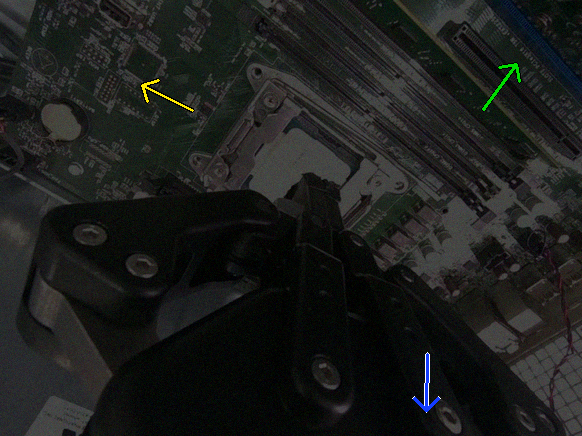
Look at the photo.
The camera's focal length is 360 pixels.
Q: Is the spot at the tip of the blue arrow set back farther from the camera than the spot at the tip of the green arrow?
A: No
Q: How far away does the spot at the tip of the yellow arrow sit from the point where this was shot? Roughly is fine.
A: About 0.18m
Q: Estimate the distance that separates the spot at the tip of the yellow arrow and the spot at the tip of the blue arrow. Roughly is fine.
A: About 0.18m
